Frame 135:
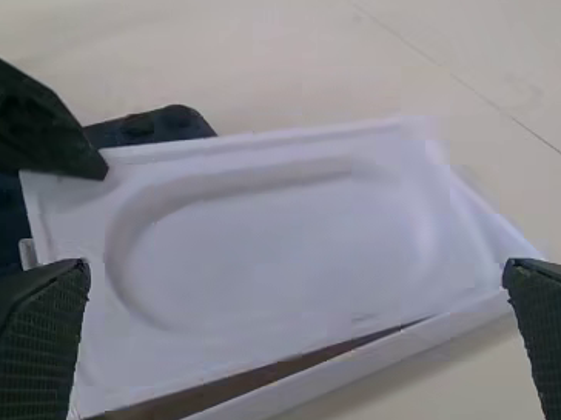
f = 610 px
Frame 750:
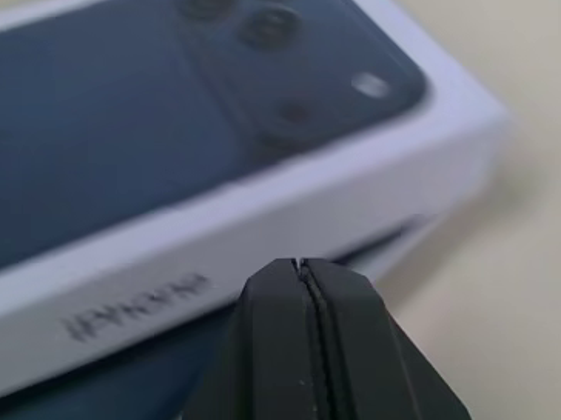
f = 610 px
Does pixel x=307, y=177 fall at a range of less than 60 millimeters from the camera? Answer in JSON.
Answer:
{"answer": false}
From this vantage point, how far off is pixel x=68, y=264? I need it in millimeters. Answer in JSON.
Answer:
{"answer_mm": 100}
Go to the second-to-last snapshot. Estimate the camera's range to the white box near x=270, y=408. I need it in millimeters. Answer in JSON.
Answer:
{"answer_mm": 180}
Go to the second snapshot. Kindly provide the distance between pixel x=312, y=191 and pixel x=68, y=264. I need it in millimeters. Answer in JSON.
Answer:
{"answer_mm": 45}
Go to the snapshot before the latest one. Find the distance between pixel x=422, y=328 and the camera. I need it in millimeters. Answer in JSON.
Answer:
{"answer_mm": 201}
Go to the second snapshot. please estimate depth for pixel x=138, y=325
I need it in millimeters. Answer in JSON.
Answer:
{"answer_mm": 110}
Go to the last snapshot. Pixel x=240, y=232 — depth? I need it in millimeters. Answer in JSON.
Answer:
{"answer_mm": 109}
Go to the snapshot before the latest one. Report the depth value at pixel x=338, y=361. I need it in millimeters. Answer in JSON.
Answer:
{"answer_mm": 187}
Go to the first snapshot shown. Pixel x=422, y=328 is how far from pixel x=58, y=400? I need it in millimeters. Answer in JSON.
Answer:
{"answer_mm": 144}
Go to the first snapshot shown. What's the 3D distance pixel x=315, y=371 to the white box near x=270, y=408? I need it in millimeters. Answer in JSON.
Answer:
{"answer_mm": 18}
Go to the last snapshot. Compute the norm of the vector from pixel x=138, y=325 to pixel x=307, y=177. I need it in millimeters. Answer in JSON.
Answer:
{"answer_mm": 42}
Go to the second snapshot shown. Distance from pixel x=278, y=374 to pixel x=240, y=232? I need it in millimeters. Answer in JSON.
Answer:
{"answer_mm": 47}
